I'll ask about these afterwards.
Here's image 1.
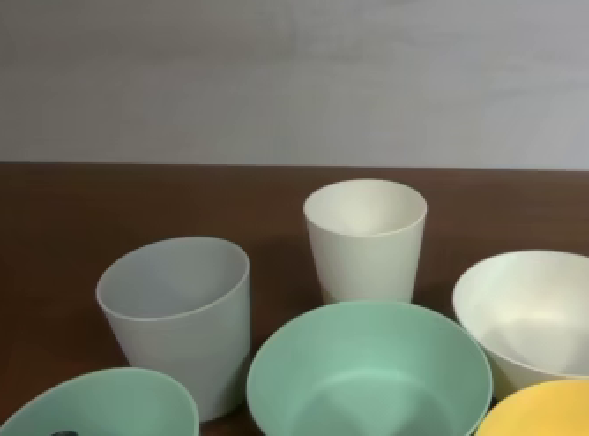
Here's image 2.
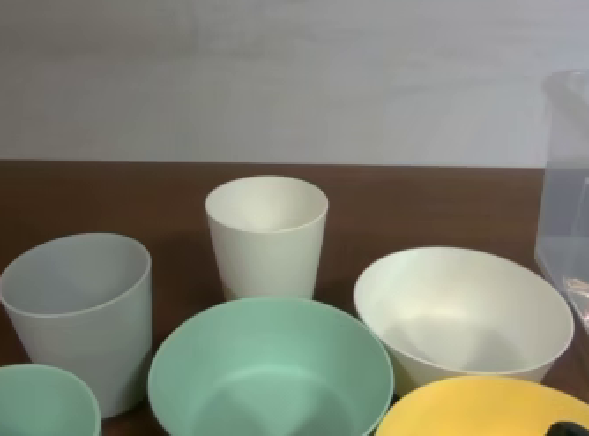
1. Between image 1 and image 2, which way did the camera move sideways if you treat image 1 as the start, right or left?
right
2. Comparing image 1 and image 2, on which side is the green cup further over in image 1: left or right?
right
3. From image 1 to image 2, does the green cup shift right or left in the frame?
left
